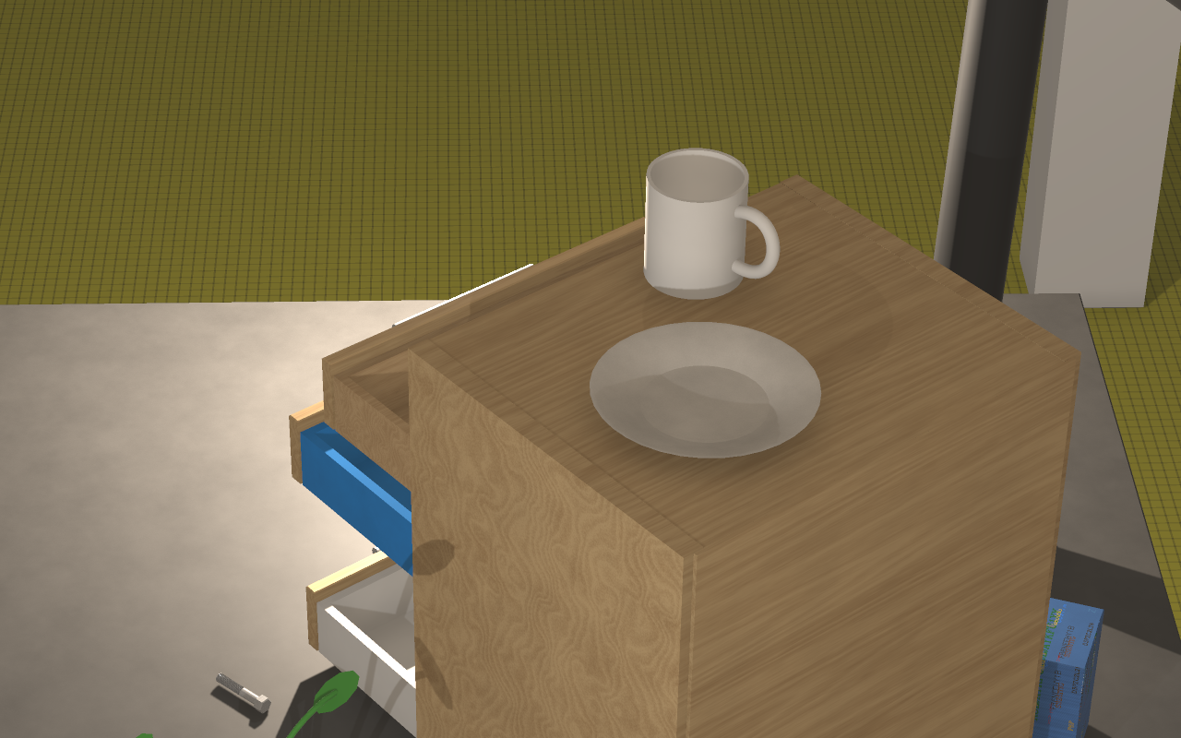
Query: what depth is the spot at 932,534 at
Round it. Tell me briefly.
Result: Close to 2.3 metres.
Query: The bolt at 244,693 to the plate at 705,389, how far? Round it. Tell me briefly.
Result: That's roughly 0.6 metres.
Query: Distance, the mug at 701,225 to the spot at 512,639? Round it. Tell me briefly.
Result: They're about 0.3 metres apart.
Query: The spot at 932,534 is how far from the spot at 460,280? Round it. Tell me briefly.
Result: It's about 2.2 metres.
Query: How far from the camera would you say the spot at 335,618 is? Round it. Tell me briefly.
Result: Maybe 2.6 metres.
Query: Find the real distance, not the image one, between the spot at 811,428 and the spot at 51,589. Round it. Tell me briefly.
Result: My estimate is 0.8 metres.
Query: Please tell me the depth of the bolt at 244,693 as seen from the camera. Round it. Tell me briefly.
Result: The camera is 2.6 metres from the bolt at 244,693.
Query: Determine the distance from the spot at 335,618 to the spot at 1070,726. Round it. Tell me briefly.
Result: Roughly 0.6 metres.
